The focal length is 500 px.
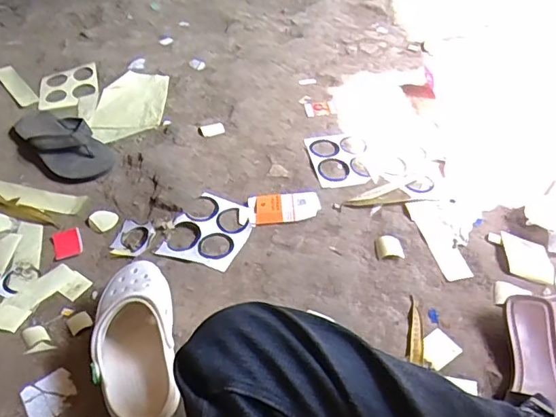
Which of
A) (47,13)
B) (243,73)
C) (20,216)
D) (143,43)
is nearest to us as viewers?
(20,216)

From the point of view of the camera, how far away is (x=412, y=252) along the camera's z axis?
2.581 feet

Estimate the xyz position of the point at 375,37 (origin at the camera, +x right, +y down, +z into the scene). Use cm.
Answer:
(24.7, -43.5, 127.5)

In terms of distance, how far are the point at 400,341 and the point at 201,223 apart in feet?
1.200

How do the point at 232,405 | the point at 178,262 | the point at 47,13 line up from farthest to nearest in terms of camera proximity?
the point at 47,13, the point at 178,262, the point at 232,405

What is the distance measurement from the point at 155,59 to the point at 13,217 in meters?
0.541

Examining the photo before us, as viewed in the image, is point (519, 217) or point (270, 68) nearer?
point (519, 217)

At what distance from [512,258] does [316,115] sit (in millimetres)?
469

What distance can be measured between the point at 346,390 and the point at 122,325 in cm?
39.0

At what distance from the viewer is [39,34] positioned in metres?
1.350

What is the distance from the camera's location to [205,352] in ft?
1.392

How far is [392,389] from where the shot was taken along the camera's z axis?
39.1 centimetres

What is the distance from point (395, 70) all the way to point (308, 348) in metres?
0.895

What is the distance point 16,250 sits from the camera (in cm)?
84.4

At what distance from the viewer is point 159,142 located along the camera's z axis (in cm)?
98.4

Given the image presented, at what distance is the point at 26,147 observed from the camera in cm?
100.3

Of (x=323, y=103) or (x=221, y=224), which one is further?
(x=323, y=103)

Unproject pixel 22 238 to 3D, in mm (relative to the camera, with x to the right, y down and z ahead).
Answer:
(-439, 52, 864)

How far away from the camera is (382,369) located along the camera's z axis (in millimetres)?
404

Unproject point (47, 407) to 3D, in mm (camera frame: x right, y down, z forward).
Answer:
(-283, 246, 619)

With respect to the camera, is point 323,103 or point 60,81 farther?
point 60,81

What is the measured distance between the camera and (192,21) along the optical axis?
138.1cm

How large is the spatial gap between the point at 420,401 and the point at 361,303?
0.331 metres
